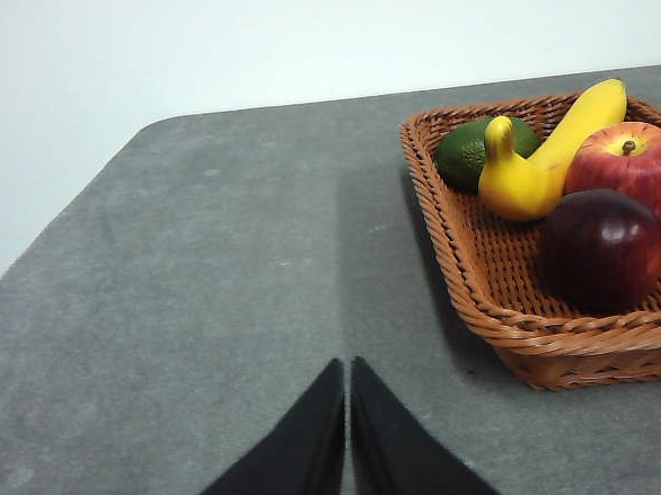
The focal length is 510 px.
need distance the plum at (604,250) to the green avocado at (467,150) 15.9 centimeters.
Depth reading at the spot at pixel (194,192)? 50.2 centimeters.
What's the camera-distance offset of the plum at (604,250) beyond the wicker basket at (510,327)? 4.4 centimeters.
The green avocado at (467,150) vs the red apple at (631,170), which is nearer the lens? The red apple.
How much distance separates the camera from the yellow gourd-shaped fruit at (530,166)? 32.3 centimeters.
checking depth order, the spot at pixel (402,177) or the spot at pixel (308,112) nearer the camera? The spot at pixel (402,177).
